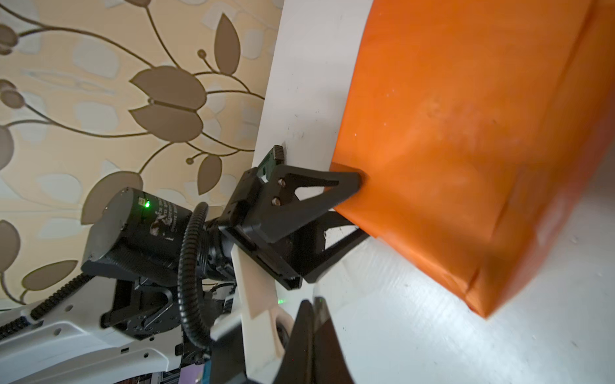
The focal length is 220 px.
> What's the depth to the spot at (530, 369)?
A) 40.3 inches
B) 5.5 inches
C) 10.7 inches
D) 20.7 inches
B
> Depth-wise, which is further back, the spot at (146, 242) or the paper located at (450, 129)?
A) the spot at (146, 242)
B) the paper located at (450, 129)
A
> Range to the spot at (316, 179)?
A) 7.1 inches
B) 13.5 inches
A
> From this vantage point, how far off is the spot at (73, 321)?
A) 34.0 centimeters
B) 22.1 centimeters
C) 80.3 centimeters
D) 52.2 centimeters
B
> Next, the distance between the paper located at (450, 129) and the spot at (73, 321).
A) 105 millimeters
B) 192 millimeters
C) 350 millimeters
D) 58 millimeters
C
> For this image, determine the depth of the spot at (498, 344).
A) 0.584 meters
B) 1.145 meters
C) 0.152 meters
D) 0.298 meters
C
